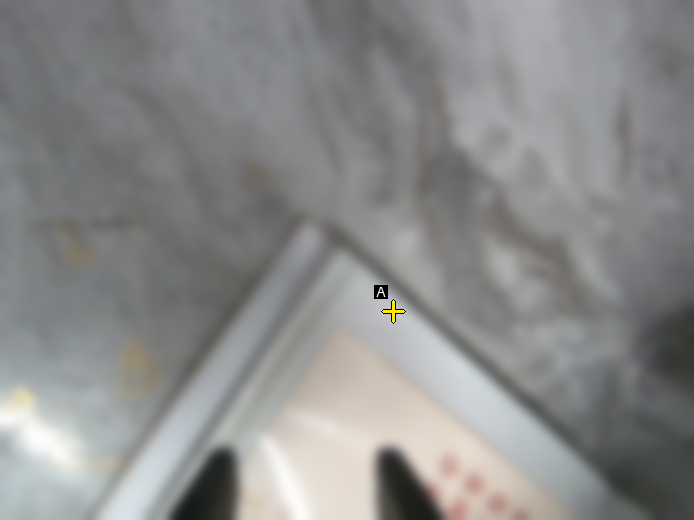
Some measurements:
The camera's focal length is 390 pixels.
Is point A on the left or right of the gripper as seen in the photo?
right
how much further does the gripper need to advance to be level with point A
approximately 0.058 m
